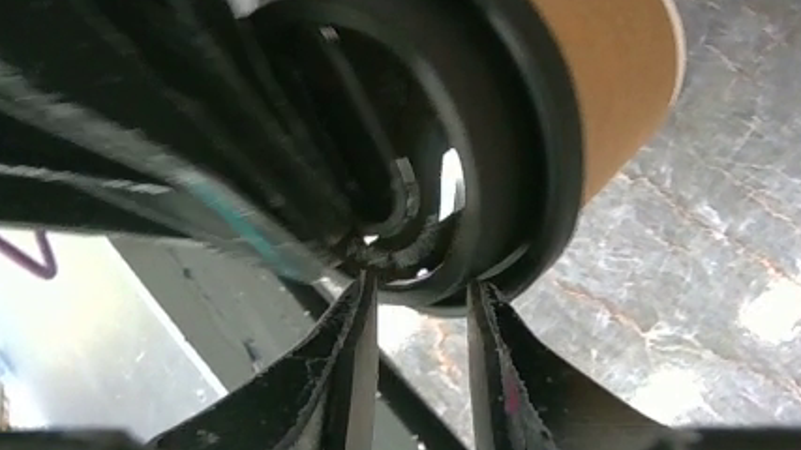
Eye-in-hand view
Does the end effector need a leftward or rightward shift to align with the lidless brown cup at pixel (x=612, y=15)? right
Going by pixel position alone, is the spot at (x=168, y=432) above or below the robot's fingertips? below
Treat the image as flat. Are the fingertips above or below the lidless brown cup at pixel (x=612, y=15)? below
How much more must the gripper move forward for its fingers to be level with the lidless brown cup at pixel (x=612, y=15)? 5.3 centimetres
